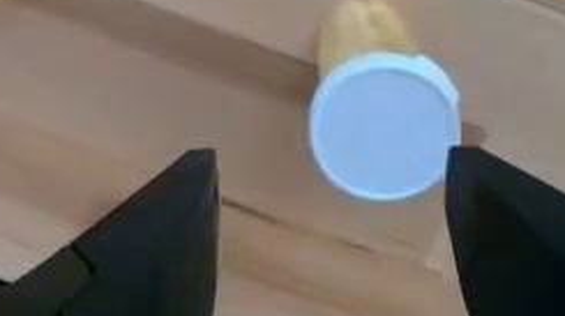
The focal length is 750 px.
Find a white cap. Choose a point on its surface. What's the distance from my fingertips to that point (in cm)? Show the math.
Where the fingertips would meet: pixel (344, 177), depth ~ 10.9 cm
White cap: pixel (386, 116), depth ~ 13.5 cm
Forward = object depth - fingertip depth = 13.5 - 10.9 = 2.6 cm
Right of the fingertips ~ 1.0 cm
Down from the fingertips ~ -0.7 cm
Distance = sqrt(forward**2 + right**2 + down**2) = sqrt(2.6**2 + 1.0**2 + (-0.7)**2) = 2.9 cm
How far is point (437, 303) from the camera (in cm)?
21.8
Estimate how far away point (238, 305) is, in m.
0.221
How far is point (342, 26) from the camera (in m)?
0.184
